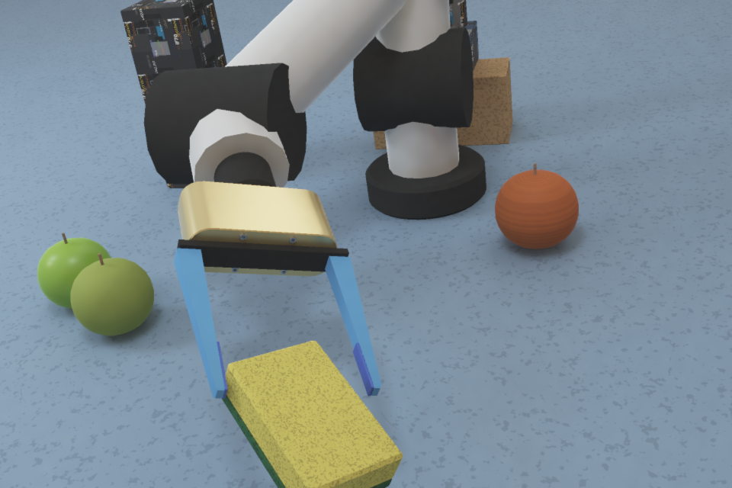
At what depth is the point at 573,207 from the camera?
70.0cm

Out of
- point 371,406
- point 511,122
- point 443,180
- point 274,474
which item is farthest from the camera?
point 511,122

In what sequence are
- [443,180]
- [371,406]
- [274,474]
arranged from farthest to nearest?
1. [443,180]
2. [371,406]
3. [274,474]

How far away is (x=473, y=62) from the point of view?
37.30 inches

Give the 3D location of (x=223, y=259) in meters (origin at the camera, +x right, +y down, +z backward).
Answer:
(-0.093, 0.010, -0.535)

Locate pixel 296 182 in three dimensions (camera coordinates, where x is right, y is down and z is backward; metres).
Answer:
(-0.079, -0.070, -0.933)

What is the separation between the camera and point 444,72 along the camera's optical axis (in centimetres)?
74.7

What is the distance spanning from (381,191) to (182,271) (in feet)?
1.119

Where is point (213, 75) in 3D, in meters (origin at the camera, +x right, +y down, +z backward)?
(-0.119, -0.131, -0.638)

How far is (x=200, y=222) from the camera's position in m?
0.529

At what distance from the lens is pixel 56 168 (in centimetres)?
108.1

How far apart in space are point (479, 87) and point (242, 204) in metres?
0.454

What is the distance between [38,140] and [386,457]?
37.48 inches

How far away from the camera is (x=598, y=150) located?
35.52 inches

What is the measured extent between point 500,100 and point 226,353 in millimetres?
459

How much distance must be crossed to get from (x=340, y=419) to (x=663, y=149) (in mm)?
592

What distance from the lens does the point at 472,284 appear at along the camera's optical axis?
692 millimetres

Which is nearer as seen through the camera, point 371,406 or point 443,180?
point 371,406

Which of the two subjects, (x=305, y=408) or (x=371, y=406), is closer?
(x=305, y=408)

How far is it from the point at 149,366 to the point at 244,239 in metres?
0.176

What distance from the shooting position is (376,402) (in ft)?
1.873

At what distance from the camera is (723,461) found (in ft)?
1.579
